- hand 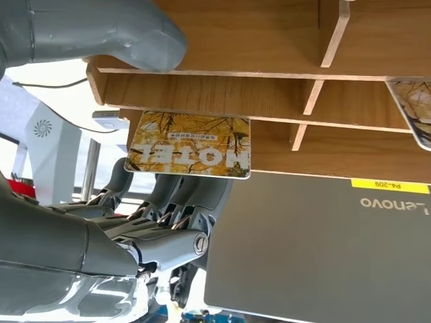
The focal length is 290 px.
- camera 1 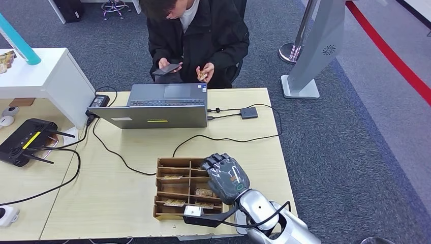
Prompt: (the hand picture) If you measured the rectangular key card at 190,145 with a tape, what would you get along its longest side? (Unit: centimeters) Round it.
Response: Around 6 cm

